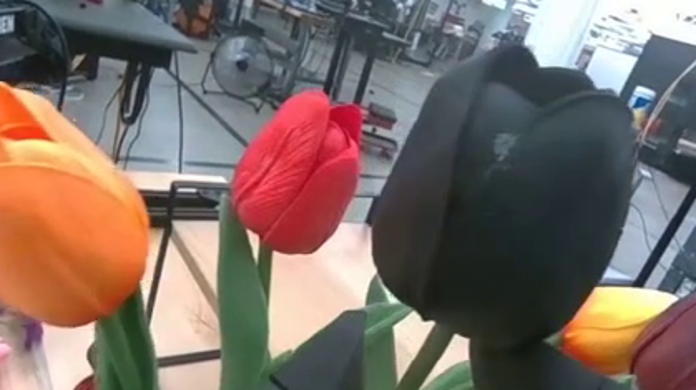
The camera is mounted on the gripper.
Query: Is it accurate to tell a viewer of this photo that the red tulip at column 296, row 168 sits on the right side of the orange tulip at column 618, row 311?
[A] yes
[B] no
Result: [B]
Query: If the image were cropped to keep only x < width / 2, would the orange tulip at column 618, row 311 be cut out?
[A] no
[B] yes
Result: [B]
